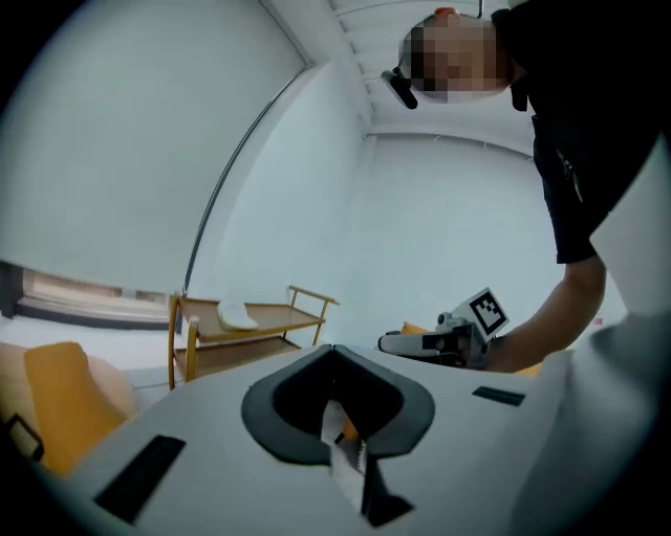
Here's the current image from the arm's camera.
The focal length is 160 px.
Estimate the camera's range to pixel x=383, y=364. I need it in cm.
It's roughly 7.4 cm from the lens.
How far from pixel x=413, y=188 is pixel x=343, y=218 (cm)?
They're about 74.5 cm apart.
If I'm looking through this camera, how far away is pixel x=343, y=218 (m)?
Maybe 1.471 m.
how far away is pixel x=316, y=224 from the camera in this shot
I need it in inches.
44.5 in or so.
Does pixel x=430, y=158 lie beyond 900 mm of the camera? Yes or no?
Yes.
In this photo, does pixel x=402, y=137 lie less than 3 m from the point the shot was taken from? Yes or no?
Yes.
